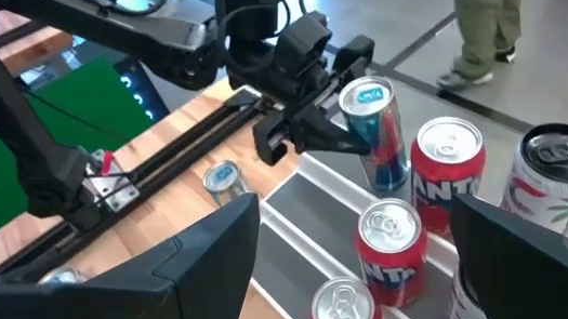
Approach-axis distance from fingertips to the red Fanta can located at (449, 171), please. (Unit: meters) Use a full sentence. Counting only the direction the gripper points, the red Fanta can located at (449, 171) is ahead of the jaw tips by 0.177 m.
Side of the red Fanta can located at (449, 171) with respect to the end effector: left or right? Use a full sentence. In this image, the red Fanta can located at (449, 171) sits on the gripper's right.
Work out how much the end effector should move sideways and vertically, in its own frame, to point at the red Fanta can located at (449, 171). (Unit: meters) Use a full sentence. The sideways and vertical offset from the gripper's axis to the red Fanta can located at (449, 171) is 0.089 m right and 0.063 m down.
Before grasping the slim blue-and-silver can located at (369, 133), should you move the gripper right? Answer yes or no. yes
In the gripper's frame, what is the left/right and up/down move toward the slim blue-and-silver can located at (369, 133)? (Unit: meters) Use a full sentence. In the gripper's frame, pointing the fingers straight at the slim blue-and-silver can located at (369, 133) calls for a shift of 0.025 m right and 0.044 m down.
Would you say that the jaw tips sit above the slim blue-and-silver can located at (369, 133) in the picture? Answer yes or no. No.
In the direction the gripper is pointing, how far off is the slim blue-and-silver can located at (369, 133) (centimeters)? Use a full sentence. Projected onto the approach axis, the distance from the fingertips to the slim blue-and-silver can located at (369, 133) comes to 22.1 cm.
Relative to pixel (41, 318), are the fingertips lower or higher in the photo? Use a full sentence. In the photo, the fingertips appear higher than pixel (41, 318).
